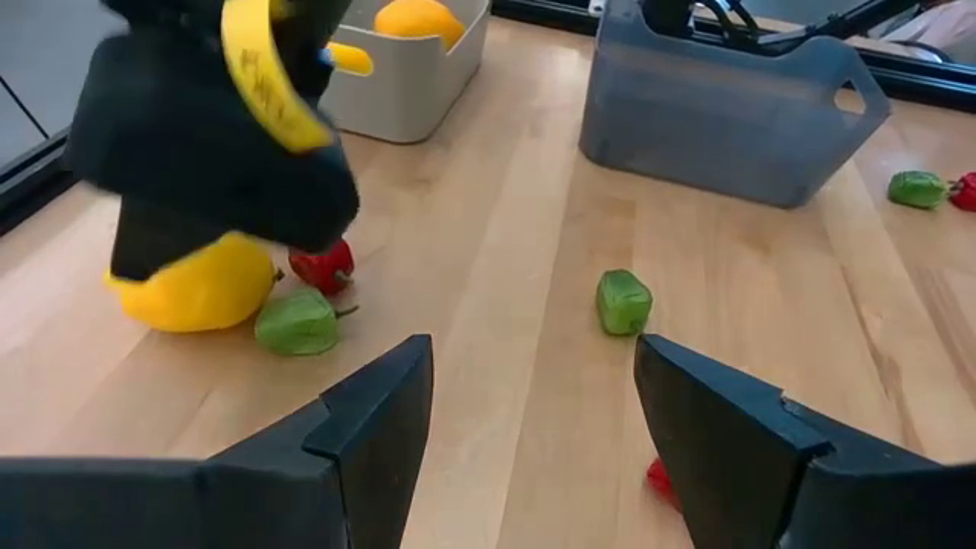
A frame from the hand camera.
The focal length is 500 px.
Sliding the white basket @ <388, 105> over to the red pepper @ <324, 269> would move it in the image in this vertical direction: down.
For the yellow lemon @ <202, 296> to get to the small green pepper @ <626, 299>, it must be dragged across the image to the right.
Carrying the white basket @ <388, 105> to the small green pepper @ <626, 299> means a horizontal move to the right in the frame.
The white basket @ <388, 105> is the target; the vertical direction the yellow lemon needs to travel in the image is up.
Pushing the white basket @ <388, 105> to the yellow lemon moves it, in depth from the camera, closer
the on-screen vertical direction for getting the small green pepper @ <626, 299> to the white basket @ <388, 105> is up
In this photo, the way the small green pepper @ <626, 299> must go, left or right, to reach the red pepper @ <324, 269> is left.
